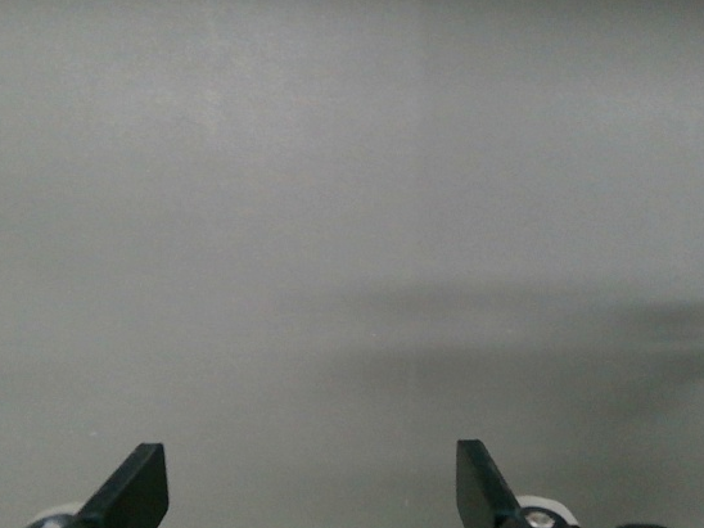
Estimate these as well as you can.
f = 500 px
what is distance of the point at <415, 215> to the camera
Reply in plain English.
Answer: The point at <415, 215> is at a depth of 21.3 inches.
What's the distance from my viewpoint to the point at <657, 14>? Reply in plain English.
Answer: The camera is separated from the point at <657, 14> by 20.1 inches.
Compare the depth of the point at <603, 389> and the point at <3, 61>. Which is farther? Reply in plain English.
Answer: Ranking the point at <603, 389> and the point at <3, 61> by depth, the farther comes out as the point at <603, 389>.
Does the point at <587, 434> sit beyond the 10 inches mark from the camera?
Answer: yep
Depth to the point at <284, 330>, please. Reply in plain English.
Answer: The photo places the point at <284, 330> at a depth of 22.1 inches.
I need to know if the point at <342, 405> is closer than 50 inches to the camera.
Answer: yep
